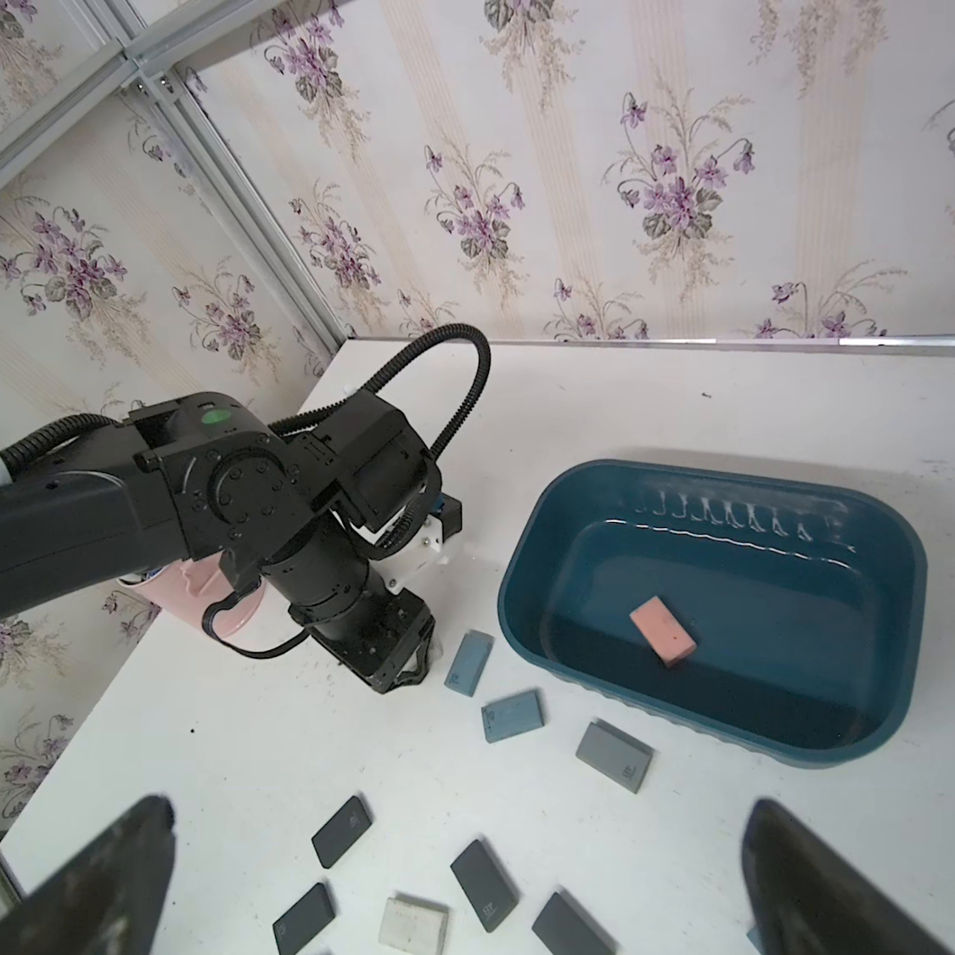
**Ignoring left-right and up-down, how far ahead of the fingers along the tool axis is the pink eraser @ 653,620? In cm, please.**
28.0 cm

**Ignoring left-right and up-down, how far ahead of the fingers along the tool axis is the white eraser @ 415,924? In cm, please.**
16.4 cm

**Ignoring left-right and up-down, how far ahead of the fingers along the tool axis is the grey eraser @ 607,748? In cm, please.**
22.0 cm

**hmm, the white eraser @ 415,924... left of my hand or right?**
Left

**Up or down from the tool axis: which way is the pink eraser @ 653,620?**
Down

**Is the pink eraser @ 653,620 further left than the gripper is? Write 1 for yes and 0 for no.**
0

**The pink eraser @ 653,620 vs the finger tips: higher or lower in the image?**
Higher

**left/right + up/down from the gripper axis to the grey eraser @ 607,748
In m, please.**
Right: 0.108 m; down: 0.225 m

